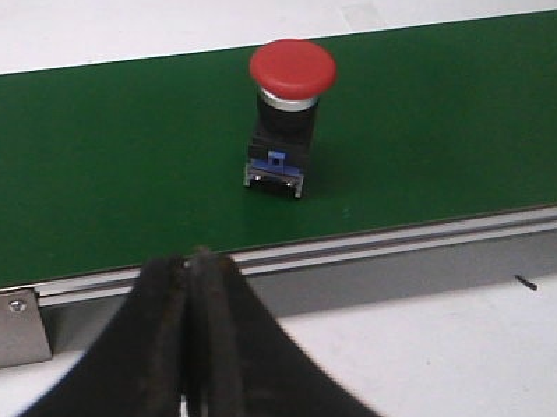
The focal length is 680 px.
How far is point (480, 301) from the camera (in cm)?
39.2
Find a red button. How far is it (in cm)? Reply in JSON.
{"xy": [292, 67], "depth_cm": 29.7}
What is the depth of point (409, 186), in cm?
35.7
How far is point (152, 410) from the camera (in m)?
0.07
